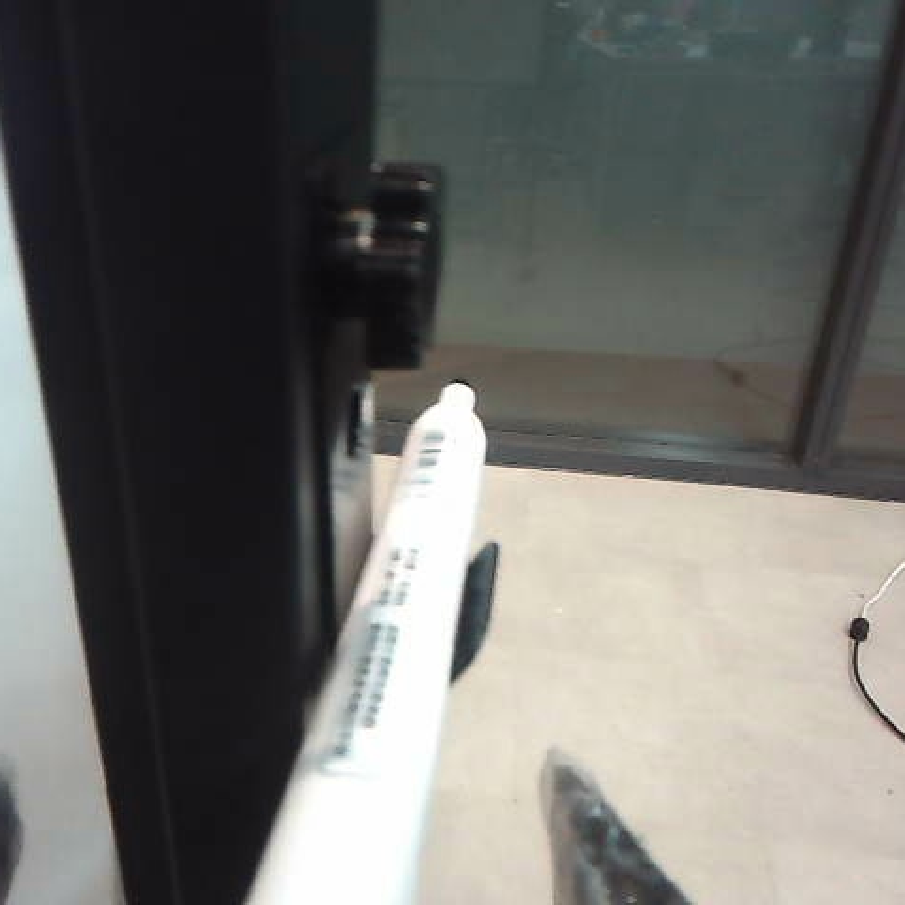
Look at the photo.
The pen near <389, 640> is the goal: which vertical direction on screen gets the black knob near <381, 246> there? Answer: Down.
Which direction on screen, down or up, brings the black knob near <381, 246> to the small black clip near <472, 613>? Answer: Down.
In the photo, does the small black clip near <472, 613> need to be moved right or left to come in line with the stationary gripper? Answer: Left.
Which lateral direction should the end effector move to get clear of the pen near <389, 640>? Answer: Left.
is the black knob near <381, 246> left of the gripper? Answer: No.
